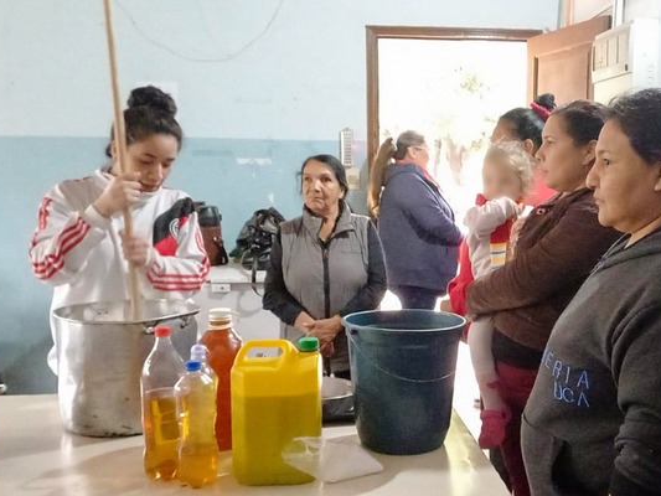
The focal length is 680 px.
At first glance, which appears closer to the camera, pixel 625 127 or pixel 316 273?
pixel 625 127

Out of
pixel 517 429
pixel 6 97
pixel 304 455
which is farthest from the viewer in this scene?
pixel 6 97

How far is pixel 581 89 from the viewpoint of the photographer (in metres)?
3.26

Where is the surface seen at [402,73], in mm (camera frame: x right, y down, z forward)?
(608, -1476, 5737)

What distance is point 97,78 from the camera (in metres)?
3.34

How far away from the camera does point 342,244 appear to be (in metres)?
2.18

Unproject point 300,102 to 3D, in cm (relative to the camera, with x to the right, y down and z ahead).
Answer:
(-16, -77, 356)

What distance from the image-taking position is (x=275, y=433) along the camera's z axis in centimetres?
108

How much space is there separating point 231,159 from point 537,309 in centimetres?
231

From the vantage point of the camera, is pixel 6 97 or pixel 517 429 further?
pixel 6 97

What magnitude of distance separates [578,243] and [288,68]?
242 centimetres

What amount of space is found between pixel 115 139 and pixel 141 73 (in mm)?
2283

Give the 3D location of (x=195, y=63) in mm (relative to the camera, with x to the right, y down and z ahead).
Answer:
(-695, -947, 3461)

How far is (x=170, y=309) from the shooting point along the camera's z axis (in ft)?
4.55

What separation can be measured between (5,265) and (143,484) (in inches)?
103

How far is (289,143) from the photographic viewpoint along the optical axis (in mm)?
3568

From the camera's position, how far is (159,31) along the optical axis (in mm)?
3412

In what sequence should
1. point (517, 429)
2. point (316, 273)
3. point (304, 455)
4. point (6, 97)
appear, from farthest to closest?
point (6, 97) > point (316, 273) > point (517, 429) > point (304, 455)

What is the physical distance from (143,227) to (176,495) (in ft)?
2.75

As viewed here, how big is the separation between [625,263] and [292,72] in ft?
8.97

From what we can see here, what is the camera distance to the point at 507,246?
6.61ft

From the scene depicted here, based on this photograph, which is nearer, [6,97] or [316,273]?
[316,273]

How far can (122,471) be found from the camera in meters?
1.11
